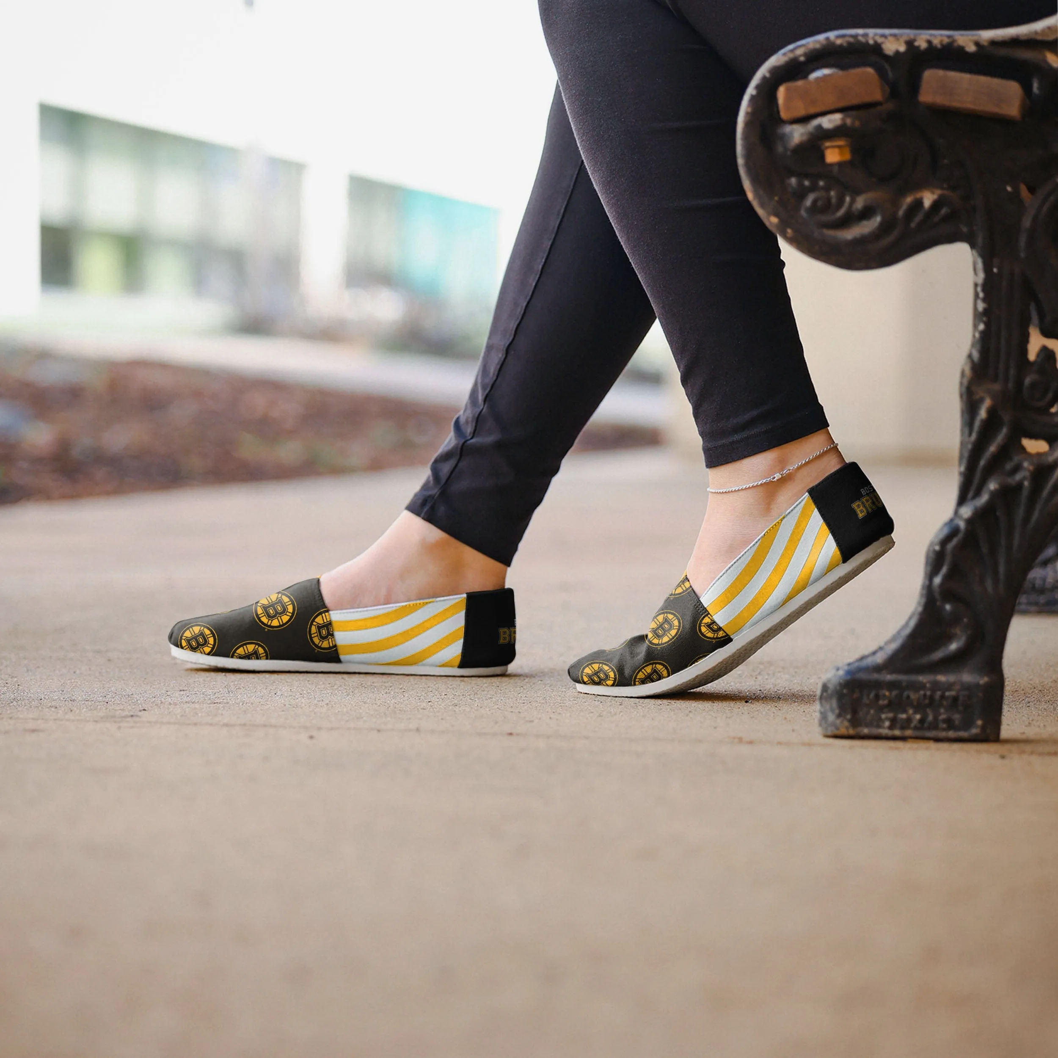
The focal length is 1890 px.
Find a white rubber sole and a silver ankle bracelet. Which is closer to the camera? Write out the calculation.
White rubber sole: at (322, 665), depth ≈ 140.4 cm
Silver ankle bracelet: at (779, 474), depth ≈ 125.6 cm
Depths: 125.6 < 140.4
Closer: silver ankle bracelet
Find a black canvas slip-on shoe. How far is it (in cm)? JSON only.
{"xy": [354, 635], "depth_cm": 139.8}
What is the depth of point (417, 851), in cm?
97.5
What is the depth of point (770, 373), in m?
1.25
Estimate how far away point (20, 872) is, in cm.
95.2
